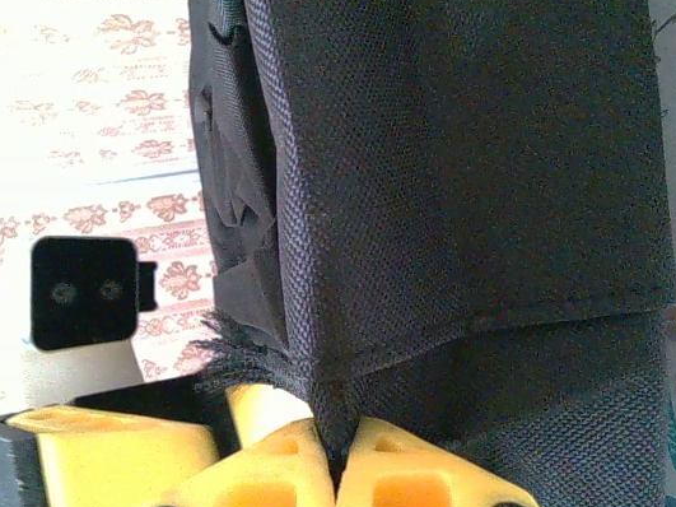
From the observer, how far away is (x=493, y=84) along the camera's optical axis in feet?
0.322

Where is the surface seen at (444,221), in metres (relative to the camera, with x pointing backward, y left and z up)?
(-0.095, -0.020, 0.006)

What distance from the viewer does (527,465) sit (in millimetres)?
107

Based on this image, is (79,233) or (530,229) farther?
(79,233)

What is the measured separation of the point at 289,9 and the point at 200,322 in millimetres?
802

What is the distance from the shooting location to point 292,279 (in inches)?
3.18

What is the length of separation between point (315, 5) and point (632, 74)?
6.9cm

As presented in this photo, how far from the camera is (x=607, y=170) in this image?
0.103 meters

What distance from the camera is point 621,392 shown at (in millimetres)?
104

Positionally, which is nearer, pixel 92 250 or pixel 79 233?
pixel 92 250

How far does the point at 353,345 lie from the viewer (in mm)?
80

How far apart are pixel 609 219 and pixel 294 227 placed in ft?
0.221

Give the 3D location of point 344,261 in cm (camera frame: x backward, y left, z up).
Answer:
(-8.0, -0.1, -0.1)

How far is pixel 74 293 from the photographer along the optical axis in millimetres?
182

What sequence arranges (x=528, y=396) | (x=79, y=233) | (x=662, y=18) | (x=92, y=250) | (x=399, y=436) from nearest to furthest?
(x=399, y=436) → (x=528, y=396) → (x=662, y=18) → (x=92, y=250) → (x=79, y=233)

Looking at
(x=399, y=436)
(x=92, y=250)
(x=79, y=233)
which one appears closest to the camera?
(x=399, y=436)

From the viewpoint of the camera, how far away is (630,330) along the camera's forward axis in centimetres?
10.6

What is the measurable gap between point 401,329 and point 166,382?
0.143 metres

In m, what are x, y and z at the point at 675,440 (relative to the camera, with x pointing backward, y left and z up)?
(-0.144, -0.098, -0.054)

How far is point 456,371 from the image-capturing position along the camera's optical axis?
0.104 meters

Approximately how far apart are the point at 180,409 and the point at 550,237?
6.05 inches

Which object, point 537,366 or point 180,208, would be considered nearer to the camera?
point 537,366

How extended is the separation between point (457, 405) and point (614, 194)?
55 mm
